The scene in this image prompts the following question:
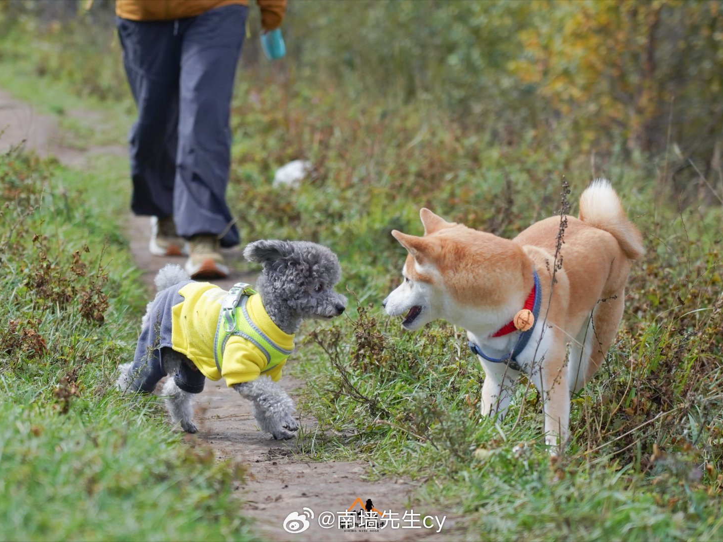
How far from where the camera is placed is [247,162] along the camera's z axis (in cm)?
1680

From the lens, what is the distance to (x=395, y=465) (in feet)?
20.9

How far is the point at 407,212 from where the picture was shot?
12.9m

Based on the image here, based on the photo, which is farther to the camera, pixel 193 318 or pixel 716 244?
pixel 716 244

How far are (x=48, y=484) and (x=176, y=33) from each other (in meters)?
6.79

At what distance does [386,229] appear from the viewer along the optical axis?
1227 cm

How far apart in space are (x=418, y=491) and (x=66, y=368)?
7.06 ft

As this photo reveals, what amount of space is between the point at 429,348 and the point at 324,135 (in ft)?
30.6

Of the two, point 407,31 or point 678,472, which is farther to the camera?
point 407,31

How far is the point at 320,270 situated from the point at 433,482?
1.41m

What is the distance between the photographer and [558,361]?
6455 mm

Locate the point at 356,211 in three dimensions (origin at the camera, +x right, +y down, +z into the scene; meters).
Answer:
(-0.04, -0.48, 12.91)

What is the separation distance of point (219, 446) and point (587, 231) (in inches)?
76.9

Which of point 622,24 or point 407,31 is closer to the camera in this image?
point 622,24

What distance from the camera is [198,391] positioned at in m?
7.35

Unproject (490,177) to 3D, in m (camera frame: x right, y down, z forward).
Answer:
(1.17, -0.85, 14.63)

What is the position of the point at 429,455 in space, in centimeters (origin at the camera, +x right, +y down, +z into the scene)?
(26, 71, 623)

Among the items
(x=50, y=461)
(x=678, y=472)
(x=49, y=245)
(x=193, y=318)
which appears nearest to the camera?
(x=50, y=461)

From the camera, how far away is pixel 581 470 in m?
5.70

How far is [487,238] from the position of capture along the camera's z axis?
660cm

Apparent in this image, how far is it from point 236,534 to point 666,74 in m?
15.5

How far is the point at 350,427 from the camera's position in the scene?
24.4 ft

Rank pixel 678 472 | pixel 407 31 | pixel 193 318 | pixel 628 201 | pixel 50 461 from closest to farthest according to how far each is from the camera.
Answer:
pixel 50 461 < pixel 678 472 < pixel 193 318 < pixel 628 201 < pixel 407 31
